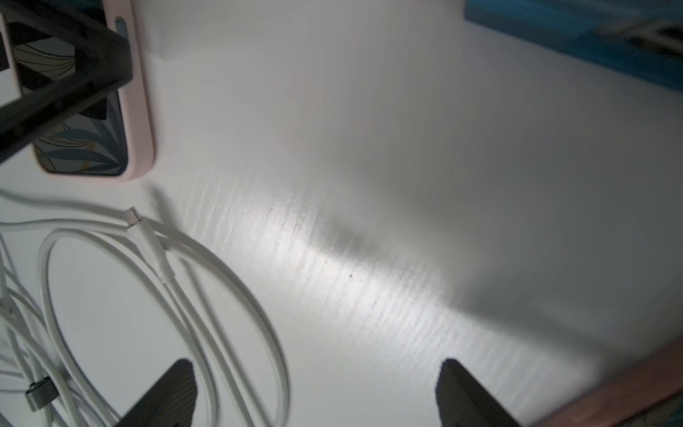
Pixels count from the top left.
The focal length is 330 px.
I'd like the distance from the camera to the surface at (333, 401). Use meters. 0.15 m.
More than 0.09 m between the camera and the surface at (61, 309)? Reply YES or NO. YES.
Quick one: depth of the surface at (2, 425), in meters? 0.28 m.
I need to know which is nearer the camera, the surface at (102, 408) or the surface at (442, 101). The surface at (442, 101).
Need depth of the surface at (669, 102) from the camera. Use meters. 0.09 m.
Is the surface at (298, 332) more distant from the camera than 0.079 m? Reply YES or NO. YES.
